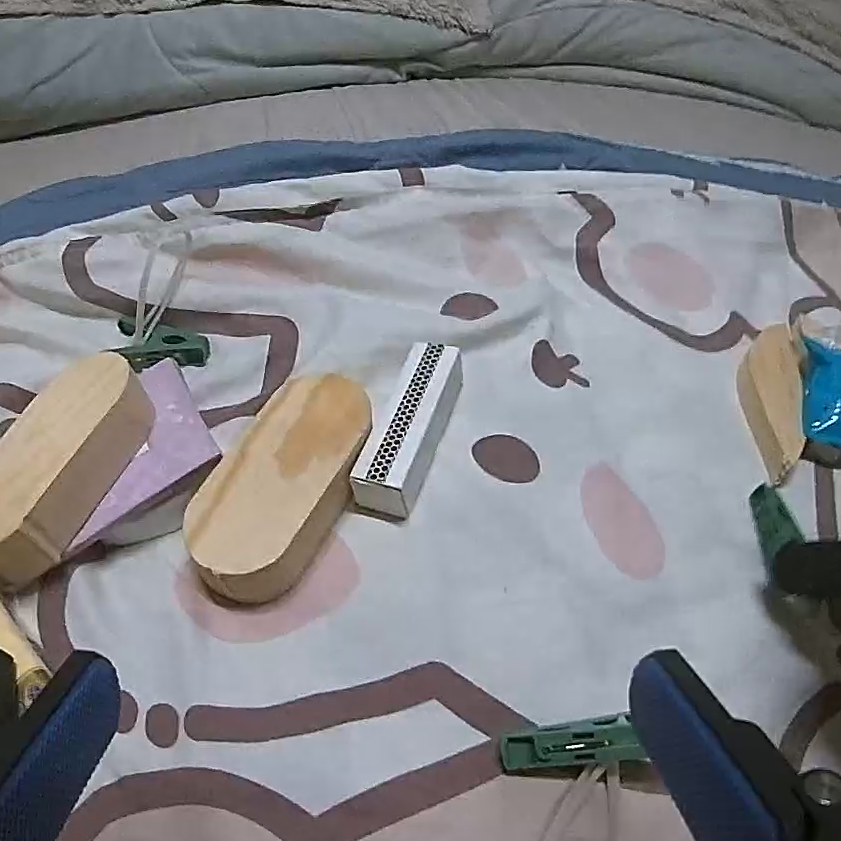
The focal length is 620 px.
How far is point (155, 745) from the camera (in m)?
0.167
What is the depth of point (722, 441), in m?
0.237
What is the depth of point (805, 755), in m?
0.157
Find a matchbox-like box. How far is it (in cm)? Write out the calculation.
Position in the image: (411, 448)
Endpoints: (374, 416), (438, 441)
Size in pixels = √((438 - 374)² + (441 - 416)²) = 69 px
Real size ≈ 2.4 cm
Depth = focal length · real size / size in pixels = 620 · 2.4 / 69 = 21.6 cm
